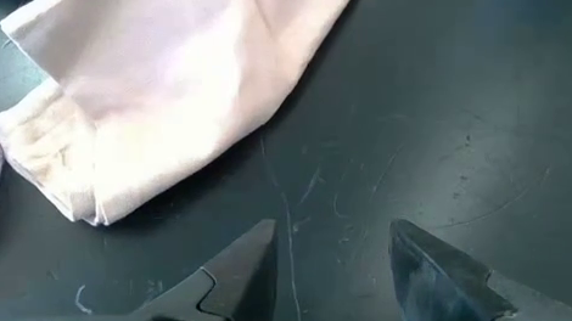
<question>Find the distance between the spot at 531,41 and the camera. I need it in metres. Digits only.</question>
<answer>0.224</answer>
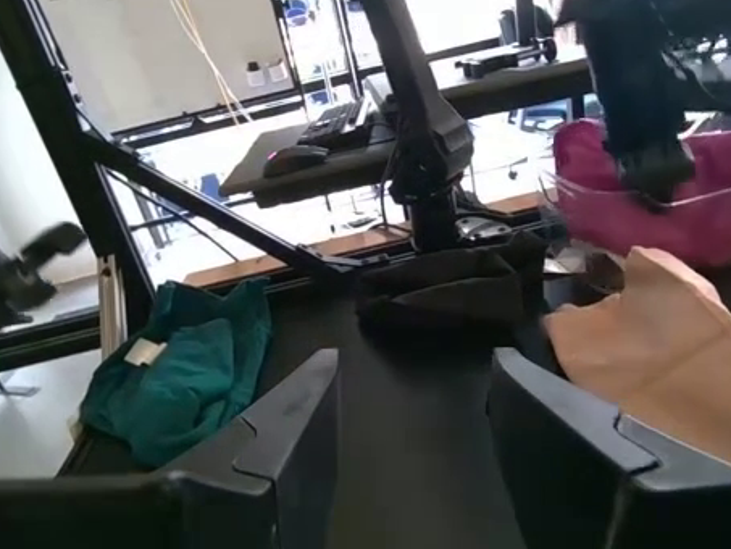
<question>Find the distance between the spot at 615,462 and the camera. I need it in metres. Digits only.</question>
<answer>0.060</answer>
